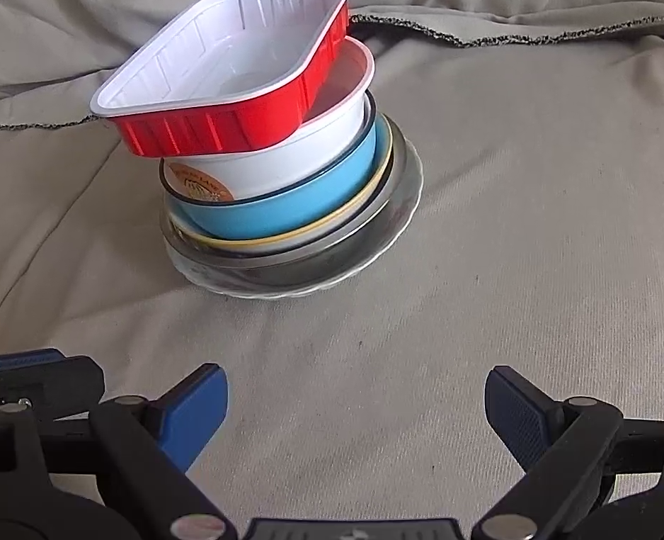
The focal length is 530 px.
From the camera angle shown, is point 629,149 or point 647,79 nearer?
point 629,149

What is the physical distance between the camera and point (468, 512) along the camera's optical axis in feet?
0.79

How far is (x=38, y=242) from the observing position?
48.9cm

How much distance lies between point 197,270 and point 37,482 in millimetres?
265

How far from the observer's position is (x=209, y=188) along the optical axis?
0.28 metres

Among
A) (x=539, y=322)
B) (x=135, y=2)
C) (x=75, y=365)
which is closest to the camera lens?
(x=75, y=365)

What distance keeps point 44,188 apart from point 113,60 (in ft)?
0.93

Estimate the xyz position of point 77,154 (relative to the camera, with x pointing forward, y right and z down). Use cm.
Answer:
(59.2, -31.7, -14.0)

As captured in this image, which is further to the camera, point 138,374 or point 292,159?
point 138,374

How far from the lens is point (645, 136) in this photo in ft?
1.24

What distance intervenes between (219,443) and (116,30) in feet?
2.09

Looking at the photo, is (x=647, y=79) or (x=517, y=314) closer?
(x=517, y=314)

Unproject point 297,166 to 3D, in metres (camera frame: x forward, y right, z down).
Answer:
(0.271, -0.018, -0.053)

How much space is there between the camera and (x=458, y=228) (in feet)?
1.17

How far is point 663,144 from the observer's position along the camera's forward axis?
36.7 centimetres

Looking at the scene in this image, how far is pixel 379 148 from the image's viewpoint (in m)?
0.31

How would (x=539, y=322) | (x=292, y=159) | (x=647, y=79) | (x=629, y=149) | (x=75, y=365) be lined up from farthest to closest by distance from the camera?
(x=647, y=79), (x=629, y=149), (x=539, y=322), (x=292, y=159), (x=75, y=365)

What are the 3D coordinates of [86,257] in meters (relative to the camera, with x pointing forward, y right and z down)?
(0.438, -0.220, -0.010)

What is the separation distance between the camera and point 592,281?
0.999 ft

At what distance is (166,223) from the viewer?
34.0cm

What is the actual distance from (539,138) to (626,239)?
0.414 feet

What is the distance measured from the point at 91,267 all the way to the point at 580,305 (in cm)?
38.3

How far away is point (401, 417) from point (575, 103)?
1.077 ft
